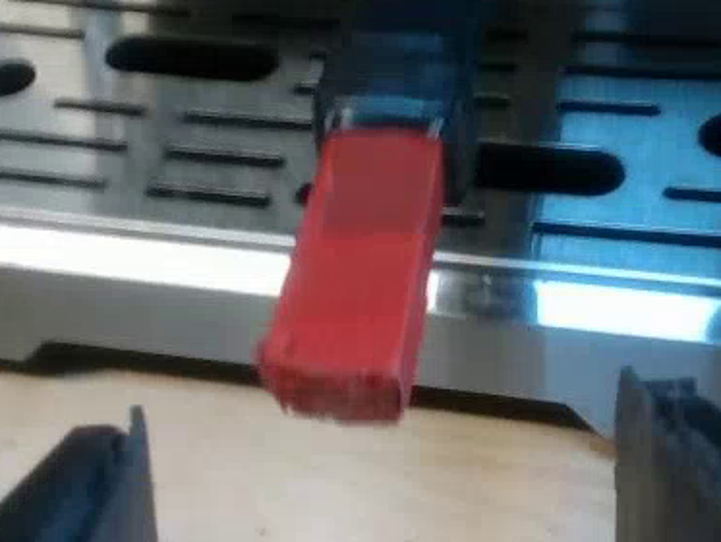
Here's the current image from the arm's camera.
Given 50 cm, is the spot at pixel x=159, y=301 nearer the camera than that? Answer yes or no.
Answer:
Yes
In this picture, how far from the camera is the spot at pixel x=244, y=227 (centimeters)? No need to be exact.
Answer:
Somewhere near 32 cm.
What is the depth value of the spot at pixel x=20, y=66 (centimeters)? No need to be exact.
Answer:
It's about 37 cm away.
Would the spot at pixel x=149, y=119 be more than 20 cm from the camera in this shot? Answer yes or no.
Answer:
Yes
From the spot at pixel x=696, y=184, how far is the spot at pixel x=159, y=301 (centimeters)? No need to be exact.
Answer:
Roughly 15 cm.
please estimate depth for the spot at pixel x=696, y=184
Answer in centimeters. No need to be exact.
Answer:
Roughly 31 cm from the viewpoint.
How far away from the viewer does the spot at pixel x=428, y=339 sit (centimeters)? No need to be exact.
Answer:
Approximately 31 cm.
